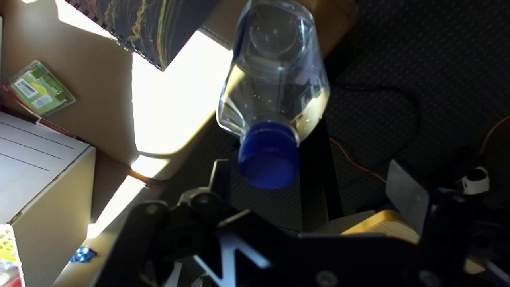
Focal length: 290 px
How wide is the blue cap near (268, 152) where the fingers would close on it? Tell me briefly.
=> Maybe 3.0 cm.
distance camera the green packet near (43, 94)
Tell me briefly.
=> Maybe 59.8 cm.
How far would I have to move to get from the green packet near (43, 94) to the bottle near (275, 94) in a straight line? Tell me briefly.
=> They're about 61.8 cm apart.
i need the depth for the blue cap near (268, 152)
Tell me briefly.
=> Its depth is about 14.0 cm.
